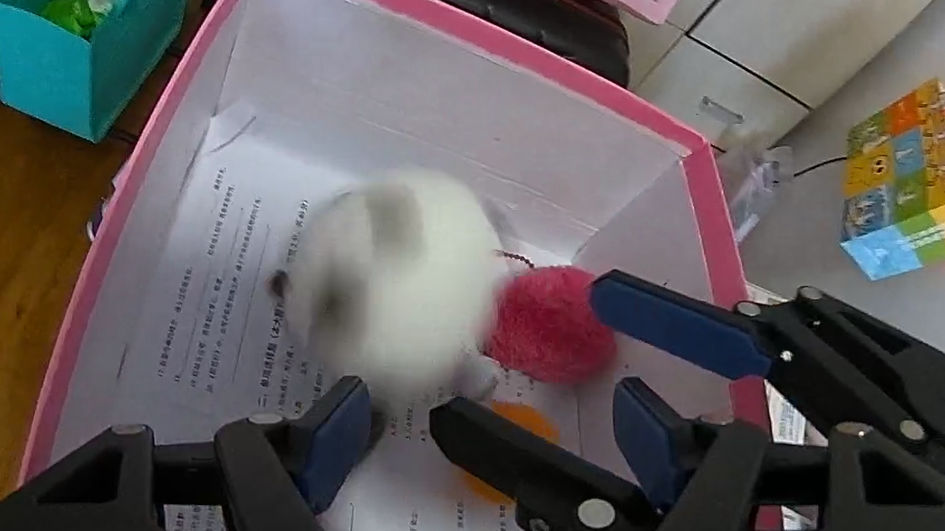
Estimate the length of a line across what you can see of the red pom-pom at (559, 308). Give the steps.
Physical span: about 5.3 cm
Opposite edges: (542, 381), (570, 266)
Span in pixels = sqrt((570 - 542)^2 + (381 - 266)^2) = 118 px
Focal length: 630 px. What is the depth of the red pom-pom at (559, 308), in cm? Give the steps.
Distance from the camera = focal length * physical span / span in pixels = 630 * 5.3 / 118 = 28.3 cm
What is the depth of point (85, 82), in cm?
64.2
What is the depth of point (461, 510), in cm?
23.4
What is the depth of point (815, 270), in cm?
99.1
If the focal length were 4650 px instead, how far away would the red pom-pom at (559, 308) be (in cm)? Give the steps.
Distance from the camera = focal length * physical span / span in pixels = 4650 * 5.3 / 118 = 208.9 cm
